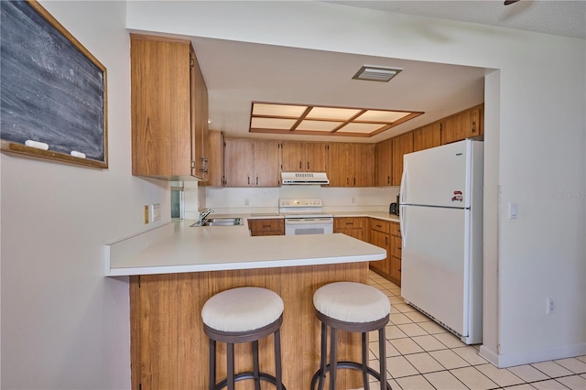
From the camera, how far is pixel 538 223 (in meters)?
1.96

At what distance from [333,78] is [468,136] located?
5.60 feet

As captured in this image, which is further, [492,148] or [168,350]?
[492,148]

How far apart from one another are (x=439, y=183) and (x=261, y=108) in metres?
1.98

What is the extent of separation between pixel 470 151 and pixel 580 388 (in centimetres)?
173

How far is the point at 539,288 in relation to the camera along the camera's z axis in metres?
1.97

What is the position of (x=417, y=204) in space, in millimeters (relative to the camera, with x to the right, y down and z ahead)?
(1314, 101, 2699)

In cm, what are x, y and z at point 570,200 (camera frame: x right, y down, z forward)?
(216, 5, 200)

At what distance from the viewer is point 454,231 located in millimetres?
2221

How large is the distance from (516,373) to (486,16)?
2480mm

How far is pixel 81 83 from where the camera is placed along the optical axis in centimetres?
97

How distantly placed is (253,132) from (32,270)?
3.38m

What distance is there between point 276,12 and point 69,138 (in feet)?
4.28

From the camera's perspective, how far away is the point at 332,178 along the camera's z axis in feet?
15.3

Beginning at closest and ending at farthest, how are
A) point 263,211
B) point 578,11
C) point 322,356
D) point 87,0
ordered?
point 87,0
point 322,356
point 578,11
point 263,211

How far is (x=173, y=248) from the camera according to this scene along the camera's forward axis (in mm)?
1535

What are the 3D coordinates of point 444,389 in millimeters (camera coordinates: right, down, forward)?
(989, 1270, 1676)

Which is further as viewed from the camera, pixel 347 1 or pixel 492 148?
pixel 492 148

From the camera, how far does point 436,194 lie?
8.00 ft

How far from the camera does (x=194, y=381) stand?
1460 millimetres

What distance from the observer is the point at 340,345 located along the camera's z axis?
159 centimetres

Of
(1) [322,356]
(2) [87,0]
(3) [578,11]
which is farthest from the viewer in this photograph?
(3) [578,11]

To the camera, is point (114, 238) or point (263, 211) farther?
point (263, 211)
